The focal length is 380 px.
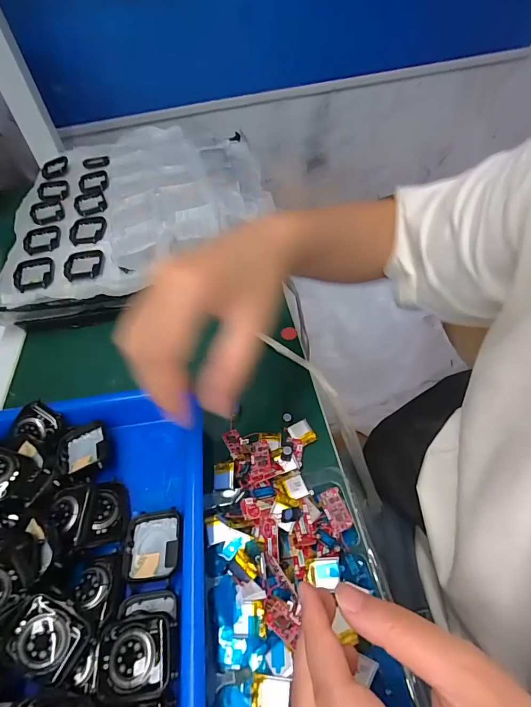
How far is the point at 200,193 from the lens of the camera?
43.6cm

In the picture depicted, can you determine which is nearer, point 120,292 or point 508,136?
point 120,292

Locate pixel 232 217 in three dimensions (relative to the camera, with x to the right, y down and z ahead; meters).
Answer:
(-0.036, -0.148, 0.415)

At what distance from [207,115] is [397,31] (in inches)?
17.74

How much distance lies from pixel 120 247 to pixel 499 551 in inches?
15.92

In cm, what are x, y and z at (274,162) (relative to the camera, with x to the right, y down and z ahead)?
(2.8, -56.6, 112.5)

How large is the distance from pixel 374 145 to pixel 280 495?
43.85 inches

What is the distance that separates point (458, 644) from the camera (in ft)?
0.506

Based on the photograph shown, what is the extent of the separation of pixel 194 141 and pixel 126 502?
50.3cm

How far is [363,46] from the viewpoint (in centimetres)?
74.0

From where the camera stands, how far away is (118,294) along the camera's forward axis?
389 mm

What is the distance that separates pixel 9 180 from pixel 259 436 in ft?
3.054

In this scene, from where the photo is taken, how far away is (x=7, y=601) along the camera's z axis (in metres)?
0.208

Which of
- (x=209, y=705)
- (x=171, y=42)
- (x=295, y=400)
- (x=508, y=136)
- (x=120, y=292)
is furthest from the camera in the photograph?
(x=508, y=136)

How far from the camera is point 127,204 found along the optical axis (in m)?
0.446

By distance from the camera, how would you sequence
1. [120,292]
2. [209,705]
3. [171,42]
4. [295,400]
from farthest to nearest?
1. [171,42]
2. [120,292]
3. [295,400]
4. [209,705]

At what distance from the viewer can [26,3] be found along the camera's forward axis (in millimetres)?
658

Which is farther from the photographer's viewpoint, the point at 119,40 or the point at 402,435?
the point at 119,40

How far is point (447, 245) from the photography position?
283 millimetres

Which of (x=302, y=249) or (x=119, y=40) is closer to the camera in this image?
(x=302, y=249)

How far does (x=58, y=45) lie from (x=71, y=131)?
0.794 ft

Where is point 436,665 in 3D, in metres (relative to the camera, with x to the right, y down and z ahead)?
(0.067, 0.122, 0.149)

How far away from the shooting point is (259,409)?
322 millimetres
